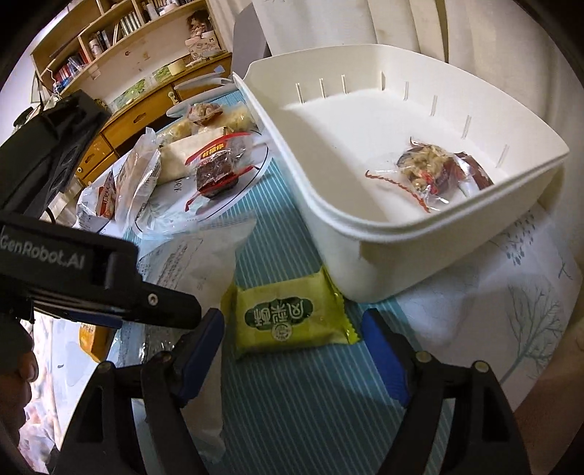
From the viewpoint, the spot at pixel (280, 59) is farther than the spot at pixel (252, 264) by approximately 0.08 m.
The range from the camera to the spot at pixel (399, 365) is 0.06 m.
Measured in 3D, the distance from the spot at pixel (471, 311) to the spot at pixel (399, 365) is 0.08 m.
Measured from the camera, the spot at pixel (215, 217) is 0.19 m away.
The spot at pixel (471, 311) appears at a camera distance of 0.10 m.
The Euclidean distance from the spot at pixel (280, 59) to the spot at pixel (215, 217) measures 0.24 m.
